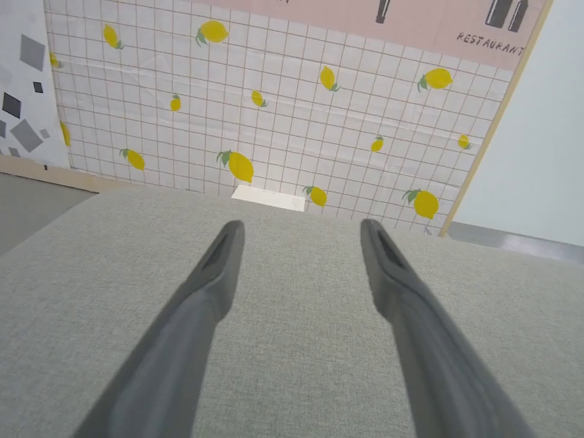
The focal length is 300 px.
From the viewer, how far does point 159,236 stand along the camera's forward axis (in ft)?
1.04

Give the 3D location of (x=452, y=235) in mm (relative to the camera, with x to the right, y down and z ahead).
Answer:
(606, 62, 1122)

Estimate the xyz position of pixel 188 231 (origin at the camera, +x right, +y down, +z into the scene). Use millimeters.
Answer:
(-116, 13, 333)

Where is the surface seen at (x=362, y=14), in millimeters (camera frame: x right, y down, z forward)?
(169, -490, 685)

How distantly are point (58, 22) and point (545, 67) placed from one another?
131.1 centimetres

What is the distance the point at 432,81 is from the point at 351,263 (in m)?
0.65

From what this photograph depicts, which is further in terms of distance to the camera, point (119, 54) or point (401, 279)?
point (119, 54)

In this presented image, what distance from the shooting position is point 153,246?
302 millimetres

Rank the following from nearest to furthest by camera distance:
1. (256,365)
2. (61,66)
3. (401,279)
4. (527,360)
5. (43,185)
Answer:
(401,279), (256,365), (527,360), (61,66), (43,185)

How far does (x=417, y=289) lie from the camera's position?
0.07 m

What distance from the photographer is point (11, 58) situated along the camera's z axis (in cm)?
78.4

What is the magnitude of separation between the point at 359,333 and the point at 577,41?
39.62 inches

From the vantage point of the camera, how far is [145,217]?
349mm

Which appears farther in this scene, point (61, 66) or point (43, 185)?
point (43, 185)

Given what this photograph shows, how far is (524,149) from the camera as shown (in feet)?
2.96

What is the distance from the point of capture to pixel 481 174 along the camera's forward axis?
95.9cm

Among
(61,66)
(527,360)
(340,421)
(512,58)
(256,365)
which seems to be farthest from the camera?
(61,66)

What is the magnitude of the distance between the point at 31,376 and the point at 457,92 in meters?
0.93

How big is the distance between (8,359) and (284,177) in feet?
2.54

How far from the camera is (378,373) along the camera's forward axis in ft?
0.71

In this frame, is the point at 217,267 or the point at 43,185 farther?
the point at 43,185

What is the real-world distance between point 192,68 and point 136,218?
0.59 metres

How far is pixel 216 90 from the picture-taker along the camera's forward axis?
2.607 ft
